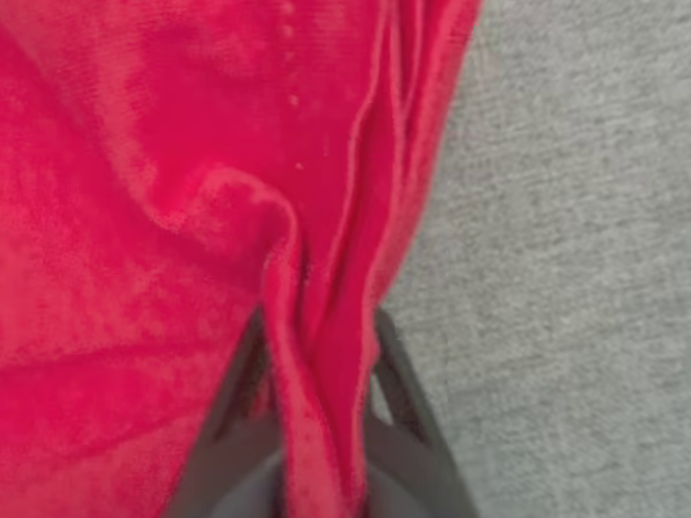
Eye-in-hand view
Find the distance between the spot at (x=415, y=303) and the camera. Tell me briefly.
Roughly 0.120 m from the viewpoint.
Based on this photo, what's the distance between the spot at (x=606, y=343) and the spot at (x=523, y=92)? Answer in a sentence.
My estimate is 0.039 m.
Which is closer to the camera if you compare the spot at (x=606, y=343) and the spot at (x=374, y=517)? Answer in a sentence.
The spot at (x=374, y=517) is the nearer one.
Between the spot at (x=195, y=399) and the spot at (x=322, y=386), which is at greater depth? Tell me briefly.
the spot at (x=195, y=399)
